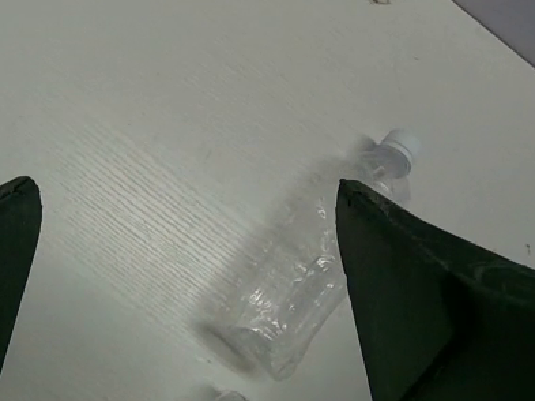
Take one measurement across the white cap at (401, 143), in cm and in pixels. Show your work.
Physical span ≈ 2.8 cm
Edges: (389, 131), (415, 158)
Span in pixels = √((415 - 389)² + (158 - 131)²) = 37 px
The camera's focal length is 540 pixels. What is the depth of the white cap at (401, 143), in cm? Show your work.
Distance from the camera = focal length × physical span / span in pixels = 540 × 2.8 / 37 = 40.9 cm
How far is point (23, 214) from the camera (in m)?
0.137
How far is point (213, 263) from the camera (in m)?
0.394
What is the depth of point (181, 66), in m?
0.426
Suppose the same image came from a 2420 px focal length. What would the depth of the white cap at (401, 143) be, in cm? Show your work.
Distance from the camera = focal length × physical span / span in pixels = 2420 × 2.8 / 37 = 183.1 cm
